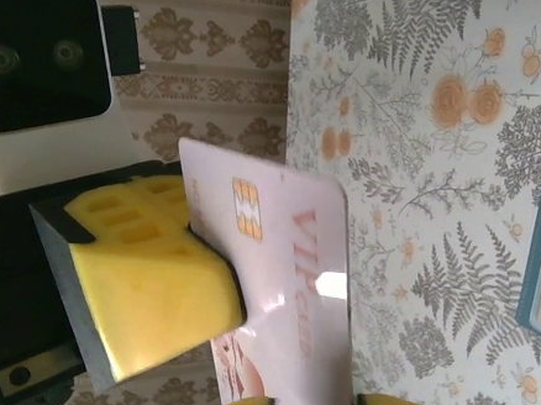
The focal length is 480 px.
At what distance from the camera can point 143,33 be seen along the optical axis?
2.246ft

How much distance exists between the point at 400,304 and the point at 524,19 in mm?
252

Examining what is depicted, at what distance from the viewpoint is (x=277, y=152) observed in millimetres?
775

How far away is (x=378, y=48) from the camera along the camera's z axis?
1.508 ft

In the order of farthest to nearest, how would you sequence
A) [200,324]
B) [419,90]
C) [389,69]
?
[389,69], [419,90], [200,324]

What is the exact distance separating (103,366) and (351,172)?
42.4 centimetres

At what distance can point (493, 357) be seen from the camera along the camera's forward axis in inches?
12.58

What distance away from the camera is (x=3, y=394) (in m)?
0.155

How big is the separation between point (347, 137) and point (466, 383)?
0.916ft

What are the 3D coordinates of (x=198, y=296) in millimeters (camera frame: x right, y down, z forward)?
(-16, 21, 106)

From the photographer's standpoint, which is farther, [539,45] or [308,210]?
[539,45]

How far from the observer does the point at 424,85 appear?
15.44 inches

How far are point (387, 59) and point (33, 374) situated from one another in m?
0.389

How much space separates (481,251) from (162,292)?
284 mm

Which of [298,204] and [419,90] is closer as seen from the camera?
[298,204]

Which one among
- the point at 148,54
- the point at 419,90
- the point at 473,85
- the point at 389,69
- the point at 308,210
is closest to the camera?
the point at 308,210

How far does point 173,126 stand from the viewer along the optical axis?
2.359 feet

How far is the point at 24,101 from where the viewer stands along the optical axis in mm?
152

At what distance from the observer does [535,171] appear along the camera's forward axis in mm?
286

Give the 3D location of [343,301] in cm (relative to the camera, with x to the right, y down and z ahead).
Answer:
(1.2, 1.6, 7.5)

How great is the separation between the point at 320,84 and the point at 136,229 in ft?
1.632

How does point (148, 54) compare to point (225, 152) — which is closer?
point (225, 152)

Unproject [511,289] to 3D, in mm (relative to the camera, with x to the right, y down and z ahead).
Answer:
(160, 58, 305)
